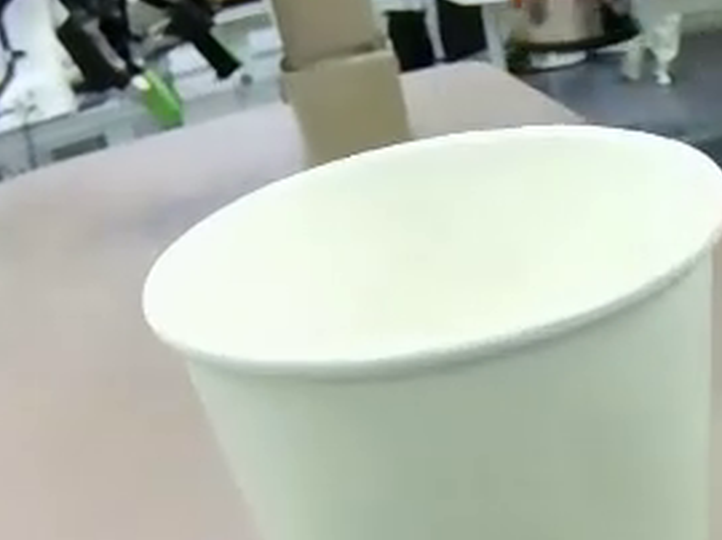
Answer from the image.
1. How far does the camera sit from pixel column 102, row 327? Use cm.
Depth: 59.3 cm.
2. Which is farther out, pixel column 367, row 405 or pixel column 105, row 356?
The more distant is pixel column 105, row 356.
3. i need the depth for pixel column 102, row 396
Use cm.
50.5 cm from the camera.
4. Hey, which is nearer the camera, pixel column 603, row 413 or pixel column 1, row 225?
The nearer one is pixel column 603, row 413.
